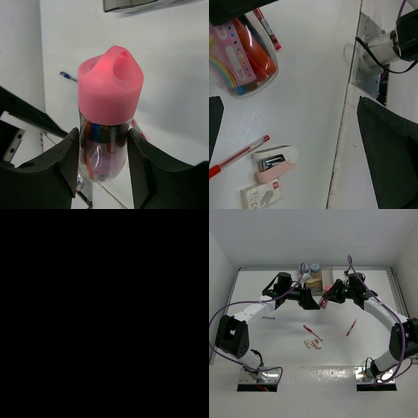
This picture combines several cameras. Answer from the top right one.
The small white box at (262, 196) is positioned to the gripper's left.
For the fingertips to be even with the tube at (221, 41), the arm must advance 28 mm.
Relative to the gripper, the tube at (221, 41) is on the left.
